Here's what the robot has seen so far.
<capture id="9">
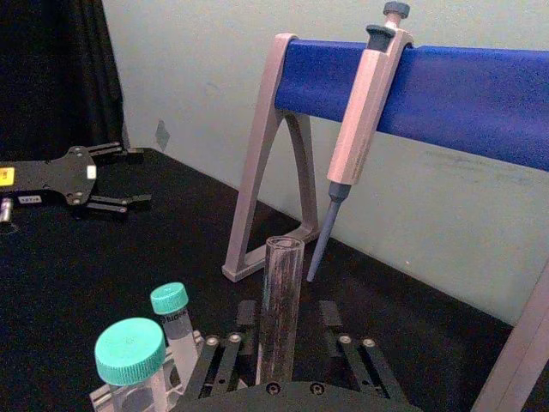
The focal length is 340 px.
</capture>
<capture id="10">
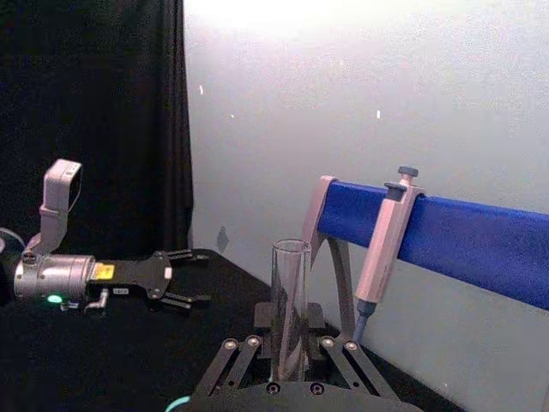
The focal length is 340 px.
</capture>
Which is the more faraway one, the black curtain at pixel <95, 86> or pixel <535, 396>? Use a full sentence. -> As for the black curtain at pixel <95, 86> and pixel <535, 396>, the farther away is the black curtain at pixel <95, 86>.
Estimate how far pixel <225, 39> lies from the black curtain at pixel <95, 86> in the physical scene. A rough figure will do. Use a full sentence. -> A string stretched from the black curtain at pixel <95, 86> to pixel <225, 39> would measure 38 cm.
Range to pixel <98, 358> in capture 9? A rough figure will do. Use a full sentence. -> Pixel <98, 358> in capture 9 has a depth from the camera of 17 cm.
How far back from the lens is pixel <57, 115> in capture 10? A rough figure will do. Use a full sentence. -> The estimated depth of pixel <57, 115> in capture 10 from the camera is 87 cm.
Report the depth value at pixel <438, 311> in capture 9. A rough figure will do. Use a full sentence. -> The scene depth at pixel <438, 311> in capture 9 is 37 cm.
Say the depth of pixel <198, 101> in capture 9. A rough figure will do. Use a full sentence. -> The z-distance from the camera to pixel <198, 101> in capture 9 is 66 cm.
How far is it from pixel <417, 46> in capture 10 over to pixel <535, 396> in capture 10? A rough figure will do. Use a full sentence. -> A string stretched from pixel <417, 46> in capture 10 to pixel <535, 396> in capture 10 would measure 43 cm.
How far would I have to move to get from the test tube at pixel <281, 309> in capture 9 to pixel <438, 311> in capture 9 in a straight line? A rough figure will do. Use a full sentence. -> The test tube at pixel <281, 309> in capture 9 and pixel <438, 311> in capture 9 sit about 30 cm from each other.
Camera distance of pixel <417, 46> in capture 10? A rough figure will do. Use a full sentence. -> The camera is separated from pixel <417, 46> in capture 10 by 43 cm.
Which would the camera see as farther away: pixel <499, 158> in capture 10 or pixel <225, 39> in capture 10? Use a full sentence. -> Out of pixel <499, 158> in capture 10 and pixel <225, 39> in capture 10, the one further from the camera is pixel <225, 39> in capture 10.
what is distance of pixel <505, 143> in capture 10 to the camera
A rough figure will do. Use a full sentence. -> The distance from the camera to pixel <505, 143> in capture 10 is 36 cm.
